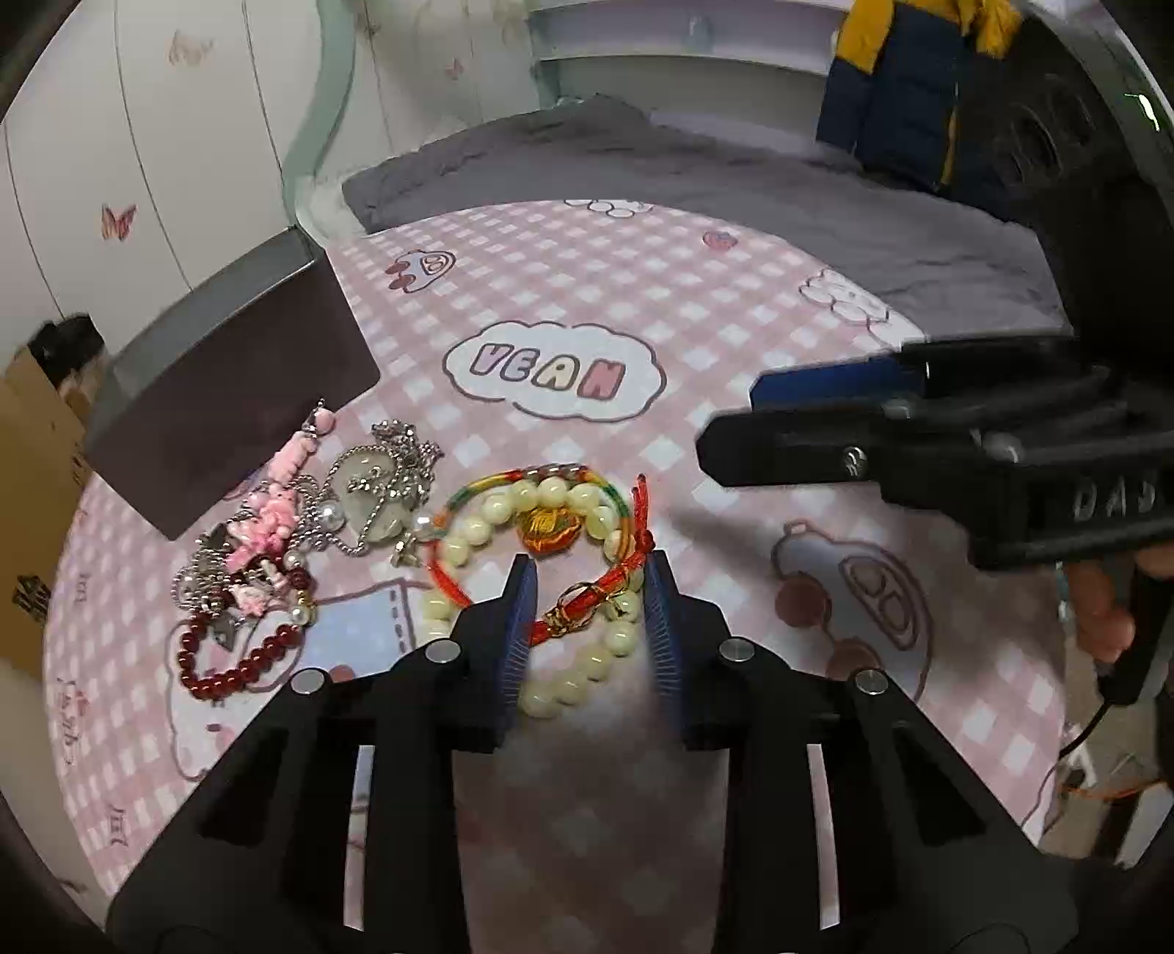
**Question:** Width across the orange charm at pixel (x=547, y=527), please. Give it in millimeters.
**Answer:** 19 millimetres

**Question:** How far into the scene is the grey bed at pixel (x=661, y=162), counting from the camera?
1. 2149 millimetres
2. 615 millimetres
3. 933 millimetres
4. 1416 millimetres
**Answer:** 3

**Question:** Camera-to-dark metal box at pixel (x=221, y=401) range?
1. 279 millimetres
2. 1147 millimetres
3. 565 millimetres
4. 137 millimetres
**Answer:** 4

